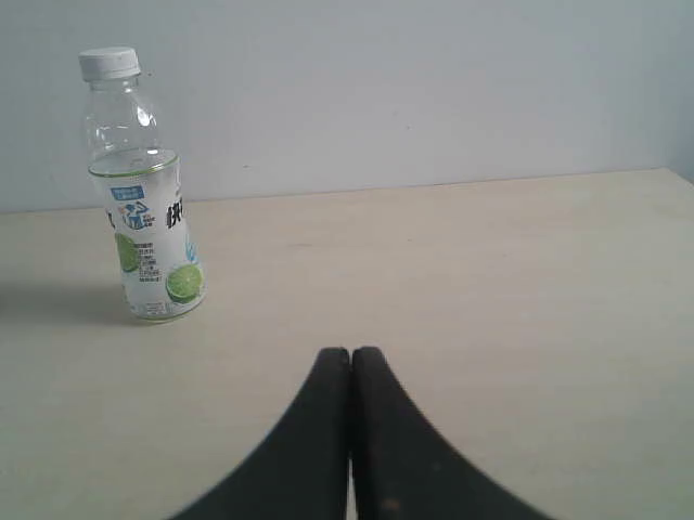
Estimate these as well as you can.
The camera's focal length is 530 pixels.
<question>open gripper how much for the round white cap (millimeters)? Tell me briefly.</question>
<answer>Somewhere near 21 mm.</answer>
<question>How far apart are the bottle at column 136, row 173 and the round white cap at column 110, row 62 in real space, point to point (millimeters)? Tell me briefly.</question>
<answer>approx 78 mm</answer>
